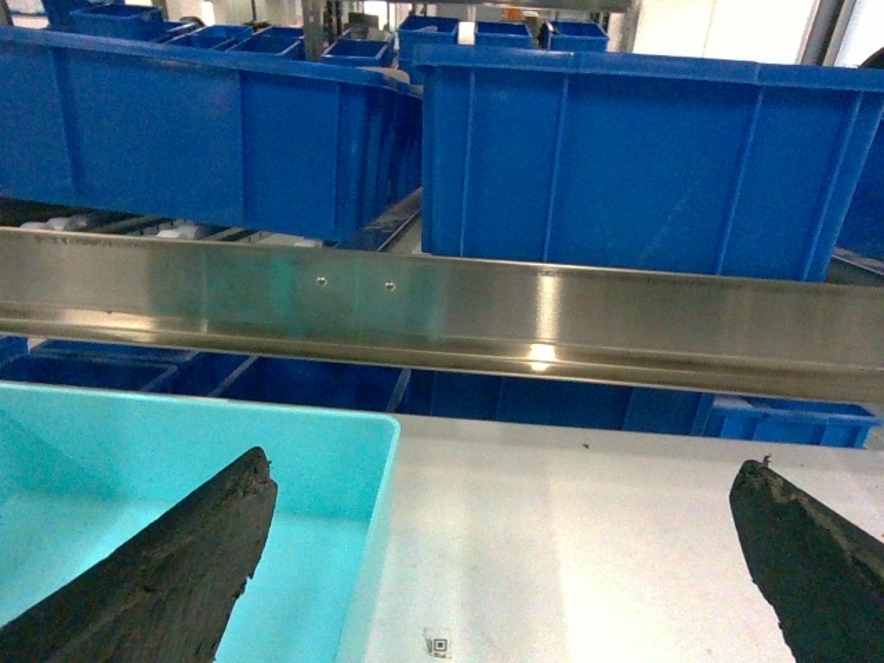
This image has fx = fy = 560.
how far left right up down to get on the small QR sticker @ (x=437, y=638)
Left: 2.0 cm, then down: 26.6 cm
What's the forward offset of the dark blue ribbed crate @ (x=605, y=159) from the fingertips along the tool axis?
35.5 cm
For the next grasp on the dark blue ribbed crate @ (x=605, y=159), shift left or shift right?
Right
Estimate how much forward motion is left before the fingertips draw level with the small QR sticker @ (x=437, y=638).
13.0 cm
